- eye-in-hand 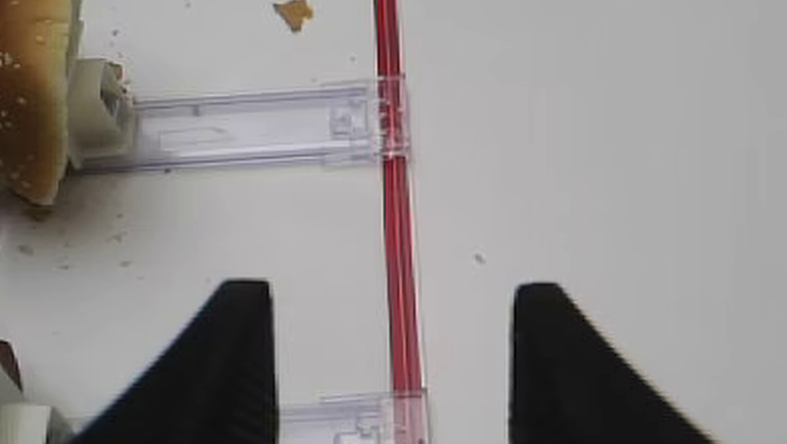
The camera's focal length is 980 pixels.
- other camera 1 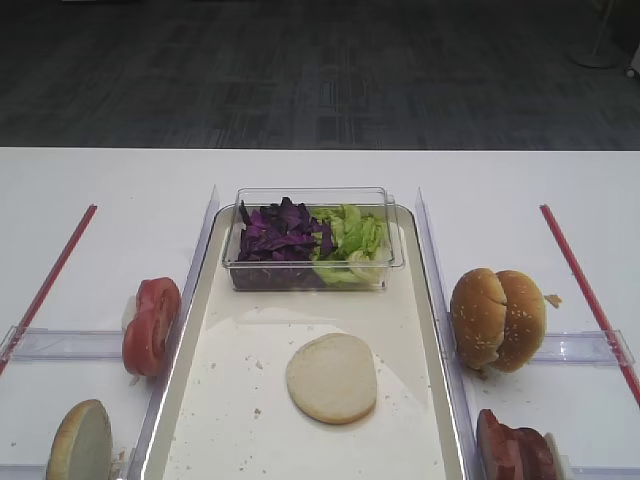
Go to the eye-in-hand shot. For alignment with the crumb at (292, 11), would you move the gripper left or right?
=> Left.
